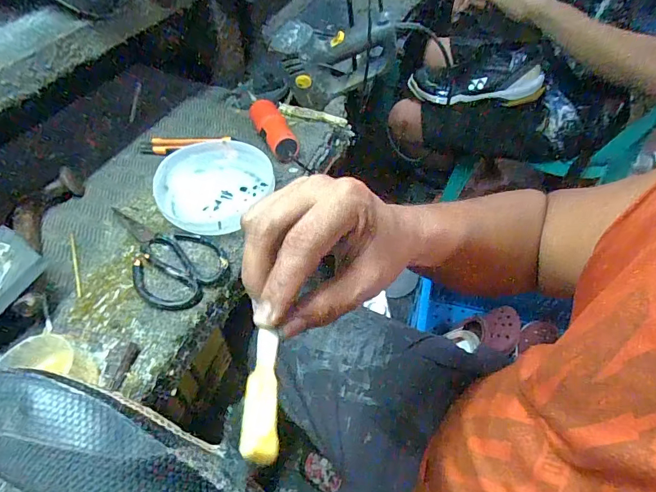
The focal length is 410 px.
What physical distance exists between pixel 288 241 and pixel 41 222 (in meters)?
0.49

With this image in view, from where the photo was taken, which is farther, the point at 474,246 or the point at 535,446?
the point at 474,246

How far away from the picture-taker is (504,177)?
1002 millimetres

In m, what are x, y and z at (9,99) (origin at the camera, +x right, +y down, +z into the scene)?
(-0.330, -0.153, 0.453)

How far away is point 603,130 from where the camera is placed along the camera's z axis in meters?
0.86

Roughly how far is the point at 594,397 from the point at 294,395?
0.35m

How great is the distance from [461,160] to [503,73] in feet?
0.69

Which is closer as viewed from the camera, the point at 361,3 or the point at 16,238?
the point at 16,238

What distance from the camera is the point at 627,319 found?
241 millimetres

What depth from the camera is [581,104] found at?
82.8cm

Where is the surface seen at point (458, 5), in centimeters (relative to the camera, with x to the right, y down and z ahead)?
(25.1, -46.2, 77.2)

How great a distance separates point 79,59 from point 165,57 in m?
0.19

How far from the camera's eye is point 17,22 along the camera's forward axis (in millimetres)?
489

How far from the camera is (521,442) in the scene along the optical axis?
30.2 cm

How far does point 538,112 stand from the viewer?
0.88 meters

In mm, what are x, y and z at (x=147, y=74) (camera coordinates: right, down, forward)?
(-284, -274, 673)

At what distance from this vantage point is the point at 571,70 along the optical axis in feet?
2.57

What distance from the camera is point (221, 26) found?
2.265 feet

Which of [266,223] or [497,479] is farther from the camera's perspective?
[497,479]

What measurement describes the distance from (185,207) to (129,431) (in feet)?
1.41

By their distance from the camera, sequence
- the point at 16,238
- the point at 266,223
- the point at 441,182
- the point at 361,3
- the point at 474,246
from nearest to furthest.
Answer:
the point at 266,223
the point at 474,246
the point at 16,238
the point at 361,3
the point at 441,182

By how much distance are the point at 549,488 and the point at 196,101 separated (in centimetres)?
72.1

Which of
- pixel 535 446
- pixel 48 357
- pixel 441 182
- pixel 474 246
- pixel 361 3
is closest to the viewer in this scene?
pixel 535 446
